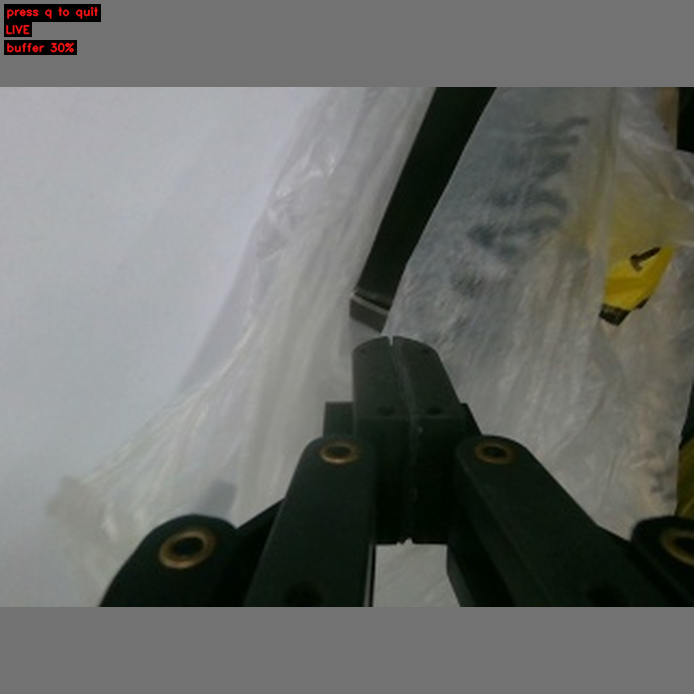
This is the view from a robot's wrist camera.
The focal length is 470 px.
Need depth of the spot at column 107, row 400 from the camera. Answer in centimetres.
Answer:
around 17.6 cm
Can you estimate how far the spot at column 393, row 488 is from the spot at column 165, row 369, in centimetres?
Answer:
around 13.2 cm
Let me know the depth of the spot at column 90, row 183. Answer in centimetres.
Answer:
around 23.2 cm
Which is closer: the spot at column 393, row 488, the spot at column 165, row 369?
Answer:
the spot at column 393, row 488
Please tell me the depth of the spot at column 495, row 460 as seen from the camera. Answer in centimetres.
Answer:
around 7.0 cm
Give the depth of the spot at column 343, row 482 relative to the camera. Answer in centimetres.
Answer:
around 6.6 cm
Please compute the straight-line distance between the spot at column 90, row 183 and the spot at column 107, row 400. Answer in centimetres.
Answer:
around 12.2 cm
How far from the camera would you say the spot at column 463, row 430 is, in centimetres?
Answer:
around 7.8 cm
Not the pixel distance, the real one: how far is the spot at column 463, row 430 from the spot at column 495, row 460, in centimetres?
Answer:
around 1.0 cm
